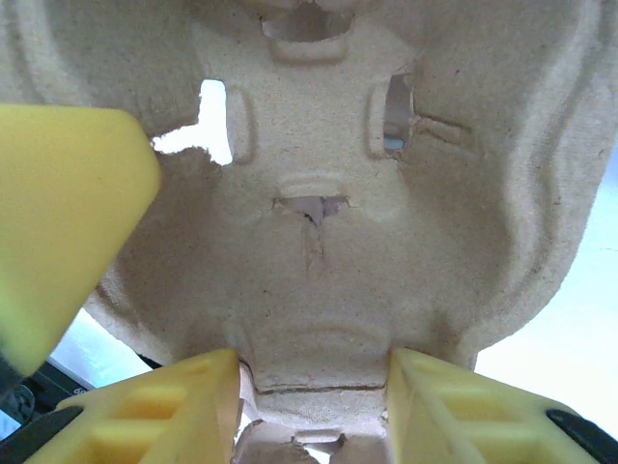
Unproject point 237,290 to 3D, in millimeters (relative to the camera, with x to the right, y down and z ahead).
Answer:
(-18, 15, 98)

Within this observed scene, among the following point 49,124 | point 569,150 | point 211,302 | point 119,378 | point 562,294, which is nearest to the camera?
point 49,124

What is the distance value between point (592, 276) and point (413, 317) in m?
0.110

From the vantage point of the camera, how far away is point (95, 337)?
0.265m

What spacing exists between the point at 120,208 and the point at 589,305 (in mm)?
183

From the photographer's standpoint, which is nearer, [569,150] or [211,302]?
[569,150]

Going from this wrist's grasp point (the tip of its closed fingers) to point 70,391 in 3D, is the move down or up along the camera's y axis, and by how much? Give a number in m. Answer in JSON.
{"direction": "down", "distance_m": 0.088}

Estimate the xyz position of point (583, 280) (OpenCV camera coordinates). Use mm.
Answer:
(116, 20, 157)

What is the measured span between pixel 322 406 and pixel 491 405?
0.051 meters

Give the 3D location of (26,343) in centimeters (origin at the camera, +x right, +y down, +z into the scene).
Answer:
(-3.3, 1.3, 4.4)

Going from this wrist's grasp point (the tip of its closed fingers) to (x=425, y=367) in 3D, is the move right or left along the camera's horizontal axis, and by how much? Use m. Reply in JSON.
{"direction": "right", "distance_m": 0.024}

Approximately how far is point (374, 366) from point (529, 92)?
0.074m

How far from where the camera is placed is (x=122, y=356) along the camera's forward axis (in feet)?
0.858

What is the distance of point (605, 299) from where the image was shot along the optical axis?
0.513 feet

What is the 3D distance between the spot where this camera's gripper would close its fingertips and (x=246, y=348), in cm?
2.0

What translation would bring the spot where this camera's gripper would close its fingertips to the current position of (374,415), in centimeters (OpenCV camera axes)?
(1.8, 1.8, 1.2)

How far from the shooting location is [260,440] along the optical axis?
0.116 metres

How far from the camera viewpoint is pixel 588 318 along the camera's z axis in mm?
160

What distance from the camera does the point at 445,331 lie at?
0.091m

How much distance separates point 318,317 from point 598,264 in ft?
0.420

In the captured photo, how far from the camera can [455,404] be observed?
72 millimetres

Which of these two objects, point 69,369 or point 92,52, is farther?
point 69,369

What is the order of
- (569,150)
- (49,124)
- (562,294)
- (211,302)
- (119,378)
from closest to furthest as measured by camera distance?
(49,124), (569,150), (211,302), (562,294), (119,378)

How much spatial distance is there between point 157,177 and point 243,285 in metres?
0.041

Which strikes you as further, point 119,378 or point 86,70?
point 119,378

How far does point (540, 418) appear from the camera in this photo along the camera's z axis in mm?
61

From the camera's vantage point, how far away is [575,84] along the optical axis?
6.6 centimetres
